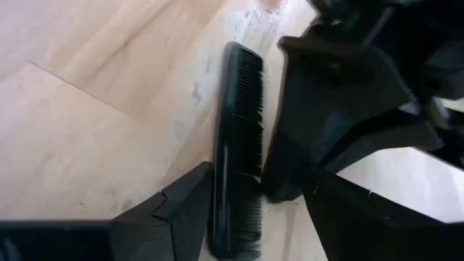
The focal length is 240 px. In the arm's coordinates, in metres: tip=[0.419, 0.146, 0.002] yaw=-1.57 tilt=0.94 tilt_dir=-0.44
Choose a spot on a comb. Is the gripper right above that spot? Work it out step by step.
Comb: pixel (235, 159)
Where the gripper would land: (251, 175)
Error right in the image ≈ -0.009 m
Error up in the image ≈ 0.006 m
Image right, in the arm's axes = (cos(yaw), sin(yaw)) = (cos(-1.57), sin(-1.57)) = (0.001, -1.000)
Image up, in the arm's axes = (-sin(yaw), cos(yaw)) = (1.000, 0.001)
Move = error right · image right + error up · image up = -0.009 · (0.001, -1.000) + 0.006 · (1.000, 0.001) = (0.006, 0.009) m
Target = tip + move = (0.419, 0.146) + (0.006, 0.009) = (0.425, 0.155) m
Length of the move = √(0.006² + 0.009²) = 0.011 m
Lined up (within 0.02 m)? 0.011 < 0.02, so yes
